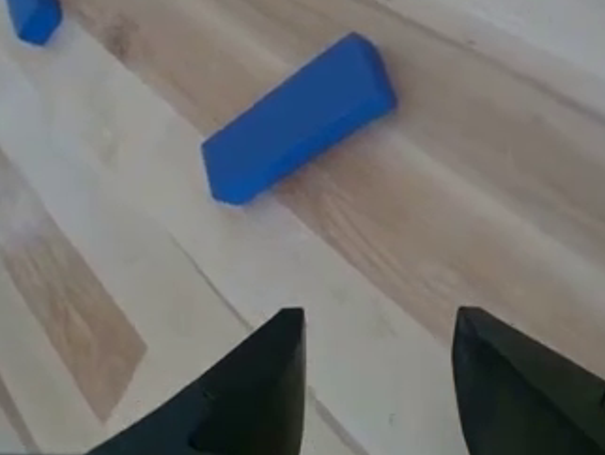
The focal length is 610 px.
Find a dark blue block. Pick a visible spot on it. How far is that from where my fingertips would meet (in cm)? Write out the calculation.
Where the fingertips would meet: at (381, 335), depth ≈ 10.9 cm
Dark blue block: at (335, 96), depth ≈ 20.0 cm
Ahead = object depth − fingertip depth = 20.0 − 10.9 = 9.1 cm
Right of the fingertips ≈ -0.6 cm
Down from the fingertips ≈ -6.3 cm
Straight-line distance = √(ahead² + right² + down²) = √(9.1² + (-0.6)² + (-6.3)²) = 11.1 cm
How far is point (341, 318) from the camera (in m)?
0.204
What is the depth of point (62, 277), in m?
0.304
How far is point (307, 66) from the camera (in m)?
0.207
